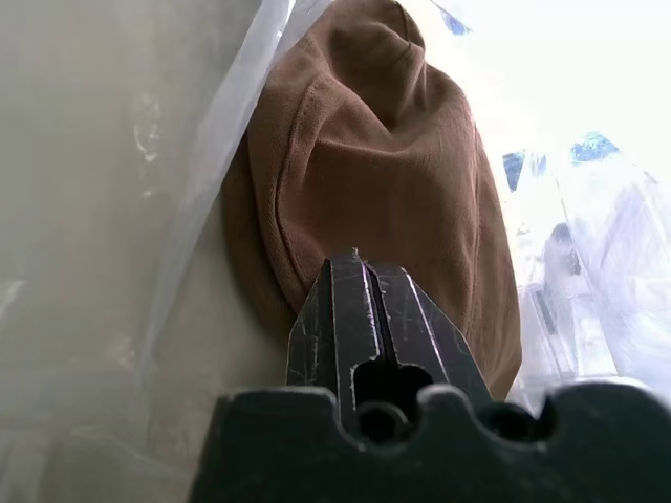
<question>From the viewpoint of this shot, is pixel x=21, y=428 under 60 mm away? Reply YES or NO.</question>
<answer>NO</answer>
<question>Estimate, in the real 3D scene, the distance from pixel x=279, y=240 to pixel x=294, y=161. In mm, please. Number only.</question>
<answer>20</answer>
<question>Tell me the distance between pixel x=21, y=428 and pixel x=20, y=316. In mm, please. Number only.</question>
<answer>24</answer>
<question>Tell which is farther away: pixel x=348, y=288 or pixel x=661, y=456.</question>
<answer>pixel x=348, y=288</answer>
